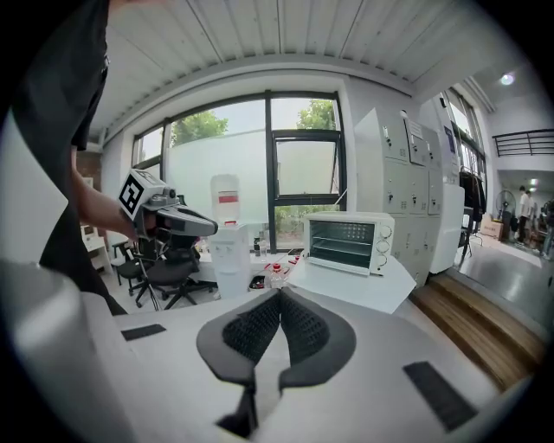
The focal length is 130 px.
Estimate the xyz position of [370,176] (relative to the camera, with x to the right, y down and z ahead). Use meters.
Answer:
(0.800, -0.409, 1.004)

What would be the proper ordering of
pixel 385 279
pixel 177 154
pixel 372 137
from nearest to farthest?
pixel 385 279 → pixel 372 137 → pixel 177 154

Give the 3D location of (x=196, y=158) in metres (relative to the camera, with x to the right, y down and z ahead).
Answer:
(-1.217, -0.926, 1.601)

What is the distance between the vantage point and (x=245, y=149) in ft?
5.100

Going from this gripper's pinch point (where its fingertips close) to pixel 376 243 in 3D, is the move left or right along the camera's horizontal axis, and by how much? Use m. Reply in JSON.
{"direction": "right", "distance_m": 0.417}

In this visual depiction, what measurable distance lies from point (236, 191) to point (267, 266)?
0.762 m

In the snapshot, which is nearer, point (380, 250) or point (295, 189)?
point (380, 250)

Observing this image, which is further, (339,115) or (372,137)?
(339,115)

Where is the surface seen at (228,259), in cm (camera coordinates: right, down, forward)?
(-47.2, 33.7, 114.3)

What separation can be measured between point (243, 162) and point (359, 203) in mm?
1459

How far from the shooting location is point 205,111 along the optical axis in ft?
4.870

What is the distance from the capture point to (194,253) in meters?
1.288

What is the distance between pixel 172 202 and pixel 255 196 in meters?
1.442

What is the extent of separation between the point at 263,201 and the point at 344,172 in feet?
3.519

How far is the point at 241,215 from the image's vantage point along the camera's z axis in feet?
5.528

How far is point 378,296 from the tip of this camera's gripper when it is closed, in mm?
520

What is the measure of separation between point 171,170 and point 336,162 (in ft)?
8.016

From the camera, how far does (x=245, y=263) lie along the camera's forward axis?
1286mm

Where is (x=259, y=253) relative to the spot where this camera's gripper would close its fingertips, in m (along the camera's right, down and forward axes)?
(-0.256, 0.341, 1.508)

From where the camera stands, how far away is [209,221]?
0.709 ft

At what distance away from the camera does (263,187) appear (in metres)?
1.609

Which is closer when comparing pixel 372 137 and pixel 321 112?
pixel 372 137

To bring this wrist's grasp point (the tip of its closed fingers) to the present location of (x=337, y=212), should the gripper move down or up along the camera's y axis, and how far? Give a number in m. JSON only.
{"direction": "up", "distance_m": 0.114}

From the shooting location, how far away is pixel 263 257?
1.508 metres

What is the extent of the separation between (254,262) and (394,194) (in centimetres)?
152.9

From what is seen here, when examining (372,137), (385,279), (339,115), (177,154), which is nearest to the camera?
(385,279)

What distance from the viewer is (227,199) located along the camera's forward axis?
1114mm
